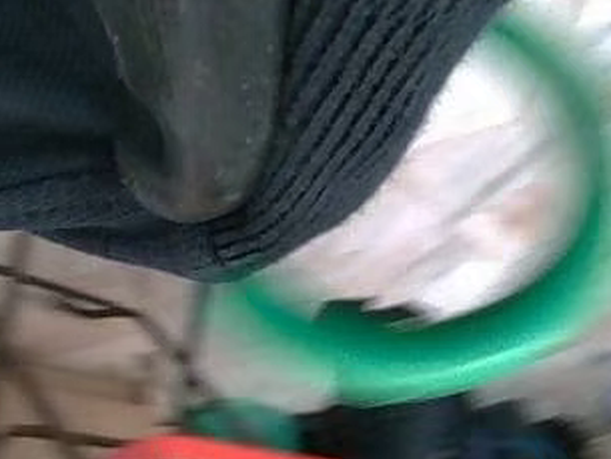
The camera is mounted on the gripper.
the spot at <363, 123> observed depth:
7.7 cm
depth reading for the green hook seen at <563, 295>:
8.5 cm
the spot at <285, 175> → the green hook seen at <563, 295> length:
3.2 cm
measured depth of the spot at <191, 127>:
7.3 cm
